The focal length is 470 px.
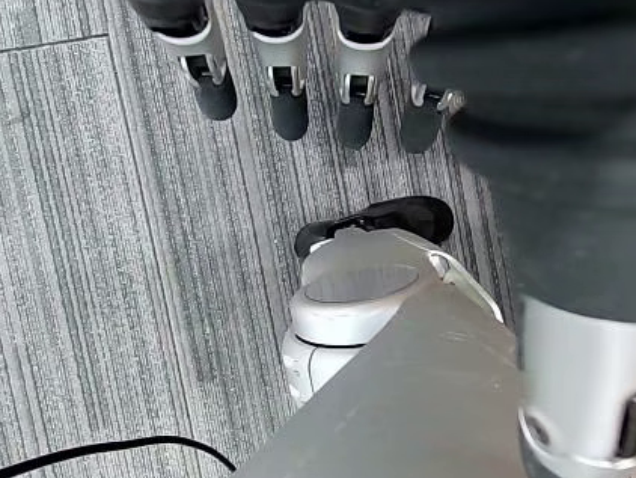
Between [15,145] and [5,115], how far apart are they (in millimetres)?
35

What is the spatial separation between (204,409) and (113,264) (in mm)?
198

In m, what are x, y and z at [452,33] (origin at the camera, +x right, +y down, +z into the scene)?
(0.017, -0.026, 0.062)

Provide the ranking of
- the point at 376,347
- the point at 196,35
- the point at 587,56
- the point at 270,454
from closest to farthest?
1. the point at 587,56
2. the point at 270,454
3. the point at 196,35
4. the point at 376,347

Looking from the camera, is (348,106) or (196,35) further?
(348,106)

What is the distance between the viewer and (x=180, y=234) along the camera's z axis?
551 mm

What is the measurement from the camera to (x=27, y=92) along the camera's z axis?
0.540 meters

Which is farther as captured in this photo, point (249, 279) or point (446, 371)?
point (249, 279)

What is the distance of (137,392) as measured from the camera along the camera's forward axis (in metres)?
0.552

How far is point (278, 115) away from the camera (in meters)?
0.195

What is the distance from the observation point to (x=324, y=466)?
10.2 centimetres

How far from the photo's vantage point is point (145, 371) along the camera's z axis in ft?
1.811

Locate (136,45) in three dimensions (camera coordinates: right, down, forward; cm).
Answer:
(-20.4, -21.7, 54.4)

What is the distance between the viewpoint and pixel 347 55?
159mm

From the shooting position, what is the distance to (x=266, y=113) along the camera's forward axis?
0.554 m

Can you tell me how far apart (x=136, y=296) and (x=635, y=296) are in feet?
1.812

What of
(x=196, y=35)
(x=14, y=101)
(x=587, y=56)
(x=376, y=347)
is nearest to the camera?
(x=587, y=56)

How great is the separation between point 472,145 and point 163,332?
0.539 meters

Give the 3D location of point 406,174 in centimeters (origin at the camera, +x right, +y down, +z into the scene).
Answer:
(10.5, -7.7, 56.3)

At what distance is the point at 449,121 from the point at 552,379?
4.5 centimetres

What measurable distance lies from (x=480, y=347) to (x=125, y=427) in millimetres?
510

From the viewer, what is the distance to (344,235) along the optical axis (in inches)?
14.37
